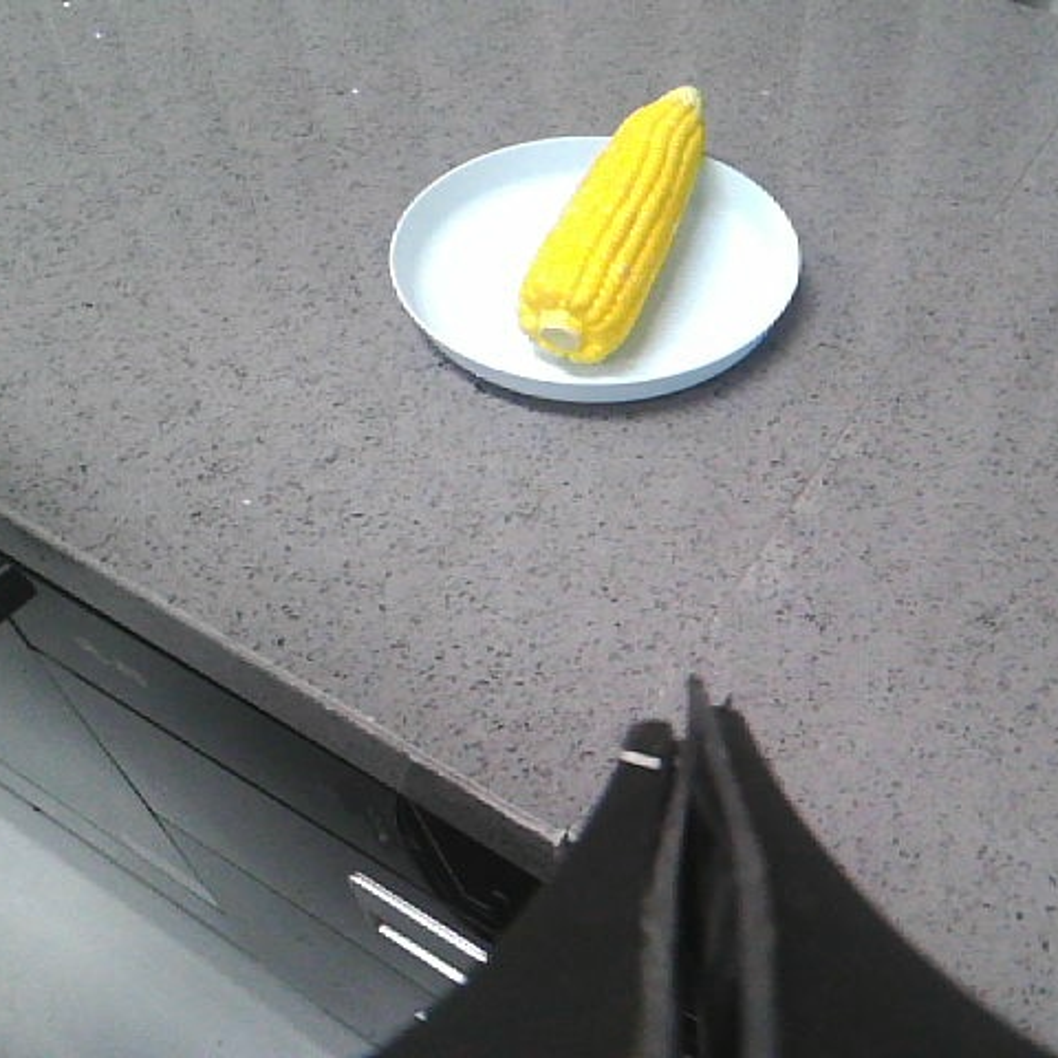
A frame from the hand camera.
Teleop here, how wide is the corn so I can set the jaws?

1.9 in.

